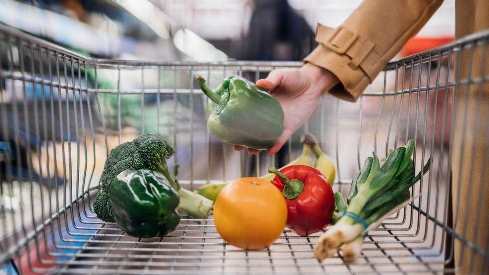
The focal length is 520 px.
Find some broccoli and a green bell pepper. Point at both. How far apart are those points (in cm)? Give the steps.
Broccoli: pixel (145, 160), depth: about 69.1 cm
Green bell pepper: pixel (243, 113), depth: about 68.1 cm
Gap across the image: about 14.3 cm
Depth gap = 69.1 - 68.1 = 1.0 cm
Straight-line distance = sqrt(gap across the image^2 + depth gap^2) = sqrt(14.3^2 + 1.0^2) = 14.3 cm
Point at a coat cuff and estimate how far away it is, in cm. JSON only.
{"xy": [345, 60], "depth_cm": 73.3}
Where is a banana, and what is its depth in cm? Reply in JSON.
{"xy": [299, 161], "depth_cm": 86.1}
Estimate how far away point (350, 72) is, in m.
0.735
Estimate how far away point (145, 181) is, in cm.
63.8
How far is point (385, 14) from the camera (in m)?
0.723
